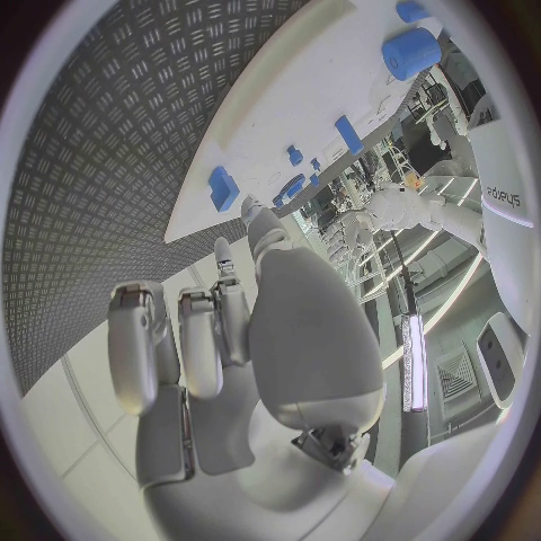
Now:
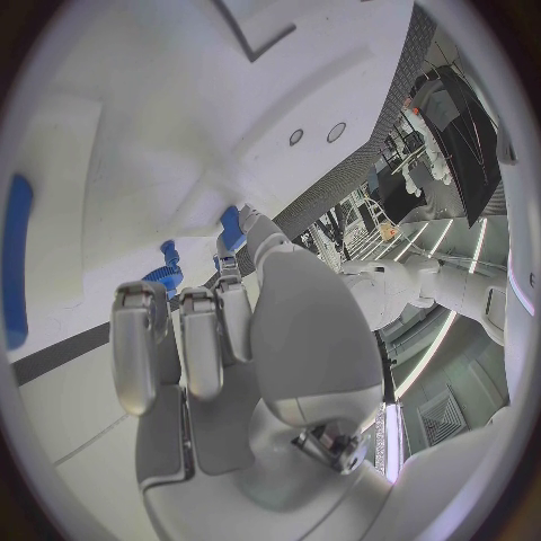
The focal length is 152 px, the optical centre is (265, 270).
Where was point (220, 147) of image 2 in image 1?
[351, 124]
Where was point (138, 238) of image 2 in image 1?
[313, 151]
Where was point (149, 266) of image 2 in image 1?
[299, 170]
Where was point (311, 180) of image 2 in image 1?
[364, 136]
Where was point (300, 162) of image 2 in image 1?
[365, 129]
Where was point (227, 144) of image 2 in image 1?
[353, 124]
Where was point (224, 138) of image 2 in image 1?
[354, 122]
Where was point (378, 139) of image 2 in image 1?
[400, 110]
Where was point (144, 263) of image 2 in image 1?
[301, 167]
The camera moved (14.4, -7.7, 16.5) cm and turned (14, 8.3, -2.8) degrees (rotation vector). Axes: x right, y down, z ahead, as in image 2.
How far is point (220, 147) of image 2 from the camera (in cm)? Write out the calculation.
Same point in image 1: (351, 124)
Lens distortion: too large to triangulate
Estimated depth: about 7.3 cm
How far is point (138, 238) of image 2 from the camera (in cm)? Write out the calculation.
Same point in image 1: (313, 151)
Lens distortion: too large to triangulate
Estimated depth: about 8.7 cm
